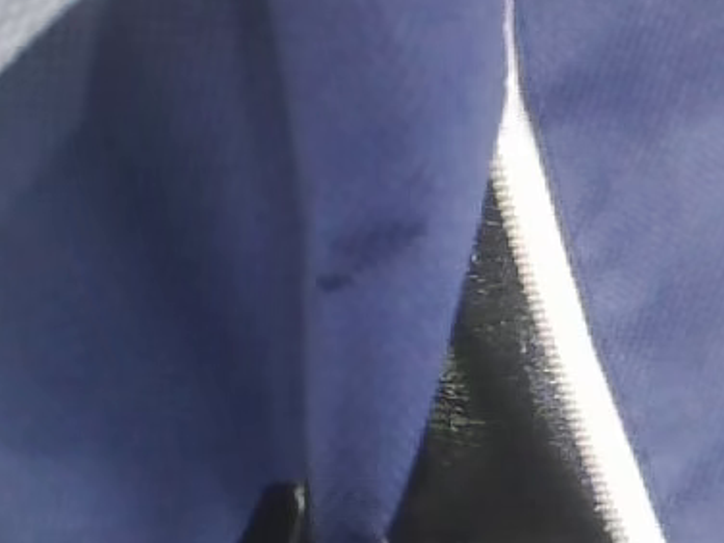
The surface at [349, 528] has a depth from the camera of 10 cm.
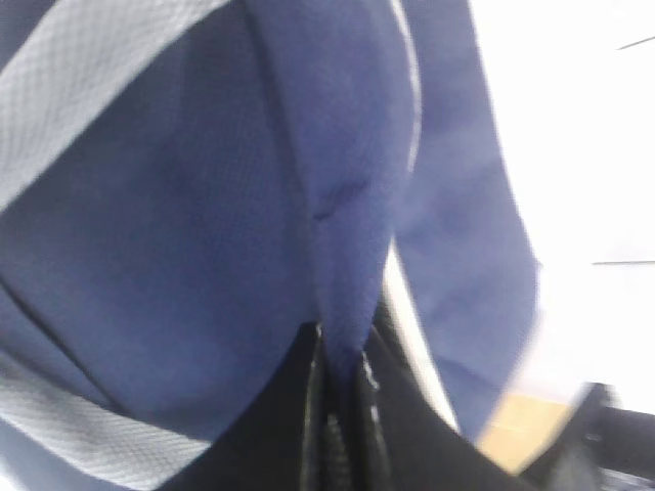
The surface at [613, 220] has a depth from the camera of 48 cm.
